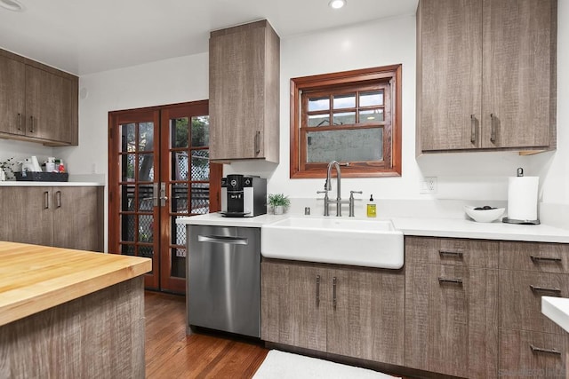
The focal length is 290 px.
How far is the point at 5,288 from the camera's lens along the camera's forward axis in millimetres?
599

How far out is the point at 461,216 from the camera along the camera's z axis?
214cm

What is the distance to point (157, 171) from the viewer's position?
3154 mm

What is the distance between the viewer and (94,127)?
3.48 metres

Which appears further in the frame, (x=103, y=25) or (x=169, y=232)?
(x=169, y=232)

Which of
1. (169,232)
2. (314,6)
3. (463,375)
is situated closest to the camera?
(463,375)

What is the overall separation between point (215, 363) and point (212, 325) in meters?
0.29

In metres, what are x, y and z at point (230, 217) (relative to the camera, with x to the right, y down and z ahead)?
(-0.42, 0.22, 2.27)

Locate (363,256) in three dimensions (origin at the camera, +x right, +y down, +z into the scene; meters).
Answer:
(0.47, 0.40, 1.71)

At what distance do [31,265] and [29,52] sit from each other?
3.32m

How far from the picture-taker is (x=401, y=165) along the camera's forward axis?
2289 mm

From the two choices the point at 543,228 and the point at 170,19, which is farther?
the point at 170,19

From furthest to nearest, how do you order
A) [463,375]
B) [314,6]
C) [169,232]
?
[169,232] → [314,6] → [463,375]

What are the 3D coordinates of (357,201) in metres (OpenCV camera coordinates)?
(0.61, 0.10, 2.38)

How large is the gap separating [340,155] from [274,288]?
126cm

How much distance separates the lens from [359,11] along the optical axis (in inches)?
87.6

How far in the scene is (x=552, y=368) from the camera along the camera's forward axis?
145 centimetres

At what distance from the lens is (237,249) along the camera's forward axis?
79.3 inches

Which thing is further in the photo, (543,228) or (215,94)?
(215,94)

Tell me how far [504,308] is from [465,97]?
4.23ft

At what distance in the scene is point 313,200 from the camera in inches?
97.7

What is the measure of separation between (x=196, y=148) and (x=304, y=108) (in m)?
1.21

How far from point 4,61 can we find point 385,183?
382 cm
